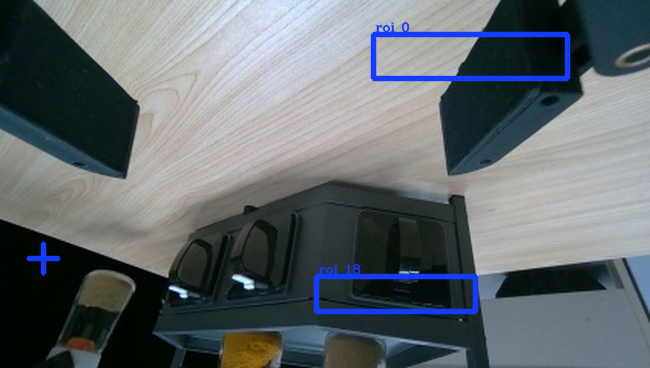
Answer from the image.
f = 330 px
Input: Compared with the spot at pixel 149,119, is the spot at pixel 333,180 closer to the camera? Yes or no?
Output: No.
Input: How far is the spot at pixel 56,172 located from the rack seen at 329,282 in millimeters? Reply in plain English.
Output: Straight-line distance, the spot at pixel 56,172 to the rack seen at 329,282: 396 mm.
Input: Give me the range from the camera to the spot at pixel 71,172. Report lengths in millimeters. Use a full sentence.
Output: Along the camera's viewing axis, the spot at pixel 71,172 is 433 mm out.
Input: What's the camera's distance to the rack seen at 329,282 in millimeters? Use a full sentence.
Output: The range from the camera to the rack seen at 329,282 is 312 mm.
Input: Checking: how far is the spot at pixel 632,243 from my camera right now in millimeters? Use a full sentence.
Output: The camera sees the spot at pixel 632,243 at a depth of 430 mm.
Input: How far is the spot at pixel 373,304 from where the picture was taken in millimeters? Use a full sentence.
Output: The spot at pixel 373,304 is at a depth of 305 mm.
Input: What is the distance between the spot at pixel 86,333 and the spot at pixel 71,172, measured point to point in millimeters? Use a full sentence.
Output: The actual distance between the spot at pixel 86,333 and the spot at pixel 71,172 is close to 243 mm.
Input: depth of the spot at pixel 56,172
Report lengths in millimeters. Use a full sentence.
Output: The distance from the camera to the spot at pixel 56,172 is 437 mm.
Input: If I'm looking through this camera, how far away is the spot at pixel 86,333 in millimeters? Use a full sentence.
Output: In this image, the depth of the spot at pixel 86,333 is roughly 487 mm.
